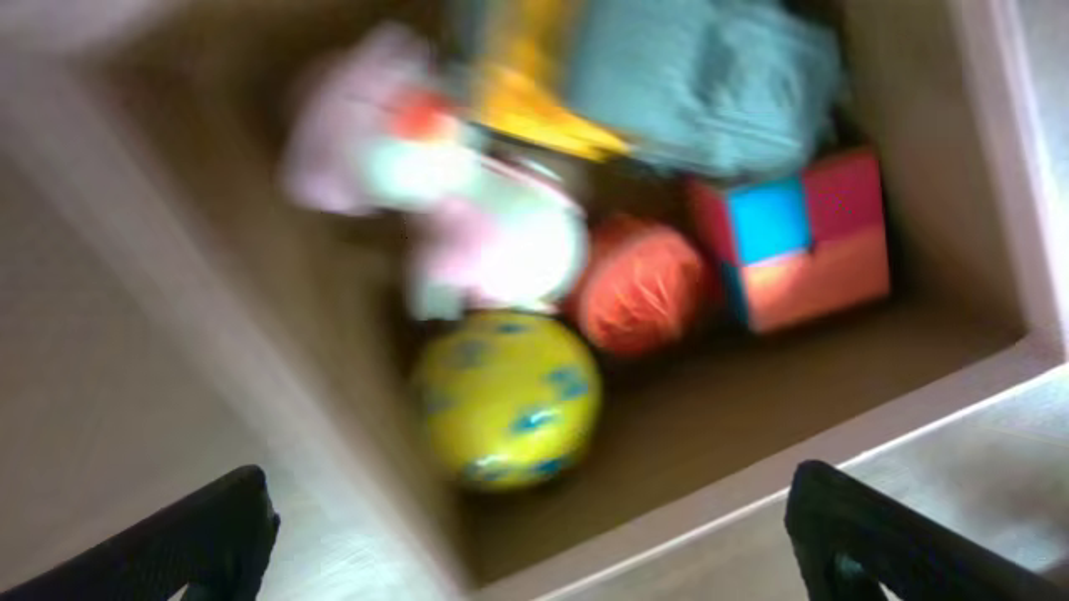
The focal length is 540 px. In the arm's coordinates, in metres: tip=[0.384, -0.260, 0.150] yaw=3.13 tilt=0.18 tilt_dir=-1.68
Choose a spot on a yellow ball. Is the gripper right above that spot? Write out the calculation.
Yellow ball: at (506, 374)
Going straight down, the gripper lands at: (530, 315)
Gap right in the picture: about -0.008 m
Gap up in the picture: about -0.016 m
Picture right, in the arm's axes = (cos(yaw), sin(yaw)) = (cos(3.13), sin(3.13)) = (-1.000, 0.012)
Picture up, in the arm's axes = (-sin(yaw), cos(yaw)) = (-0.012, -1.000)
Move = gap right * picture right + gap up * picture up = -0.008 * (-1.000, 0.012) + (-0.016) * (-0.012, -1.000) = (0.008, 0.016) m
New position = tip + move = (0.384, -0.260) + (0.008, 0.016) = (0.392, -0.244) m
Length of the move = sqrt(0.008^2 + 0.016^2) = 0.018 m
Lined up (within 0.02 m)? 0.018 < 0.02, so yes
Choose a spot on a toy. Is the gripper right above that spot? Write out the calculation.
Toy: at (792, 231)
Going straight down, the gripper lands at: (530, 315)
Gap right in the picture: about 0.088 m
Gap up in the picture: about 0.032 m
Picture right, in the arm's axes = (cos(yaw), sin(yaw)) = (cos(3.13), sin(3.13)) = (-1.000, 0.012)
Picture up, in the arm's axes = (-sin(yaw), cos(yaw)) = (-0.012, -1.000)
Move = gap right * picture right + gap up * picture up = 0.088 * (-1.000, 0.012) + 0.032 * (-0.012, -1.000) = (-0.088, -0.031) m
New position = tip + move = (0.384, -0.260) + (-0.088, -0.031) = (0.296, -0.291) m
Length of the move = sqrt((-0.088)^2 + (-0.031)^2) = 0.093 m
Lined up (within 0.02 m)? 0.093 >= 0.02, so no
